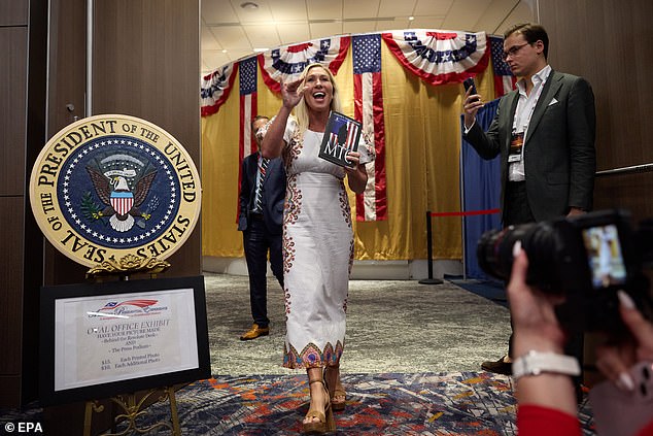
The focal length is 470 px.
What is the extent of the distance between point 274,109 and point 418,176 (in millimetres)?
2171

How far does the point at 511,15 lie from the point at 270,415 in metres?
6.12

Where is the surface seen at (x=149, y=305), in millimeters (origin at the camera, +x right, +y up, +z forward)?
(-521, -258, 1391)

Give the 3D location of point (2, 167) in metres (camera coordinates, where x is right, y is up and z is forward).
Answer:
(-1.31, 0.20, 1.90)

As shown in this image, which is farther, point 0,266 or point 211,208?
point 211,208

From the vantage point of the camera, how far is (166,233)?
1.46 meters

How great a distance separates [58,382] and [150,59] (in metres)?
1.30

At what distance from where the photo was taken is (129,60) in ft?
5.98

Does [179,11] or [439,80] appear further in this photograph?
[439,80]

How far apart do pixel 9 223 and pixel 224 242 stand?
204 inches

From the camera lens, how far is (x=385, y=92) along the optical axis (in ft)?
19.6

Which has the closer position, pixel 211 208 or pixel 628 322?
pixel 628 322

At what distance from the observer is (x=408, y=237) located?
5.86 metres

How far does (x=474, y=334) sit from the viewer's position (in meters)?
2.95

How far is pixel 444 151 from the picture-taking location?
19.7ft

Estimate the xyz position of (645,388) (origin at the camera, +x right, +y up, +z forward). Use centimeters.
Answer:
(32, -17, 47)

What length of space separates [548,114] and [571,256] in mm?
1510

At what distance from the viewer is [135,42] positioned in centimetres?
186

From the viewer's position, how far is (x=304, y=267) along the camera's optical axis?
1.67 metres

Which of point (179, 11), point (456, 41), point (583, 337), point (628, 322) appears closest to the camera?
point (628, 322)

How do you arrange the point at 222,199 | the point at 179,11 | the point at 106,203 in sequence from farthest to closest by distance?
the point at 222,199 → the point at 179,11 → the point at 106,203

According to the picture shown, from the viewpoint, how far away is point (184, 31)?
2.12m

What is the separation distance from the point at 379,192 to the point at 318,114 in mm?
4077
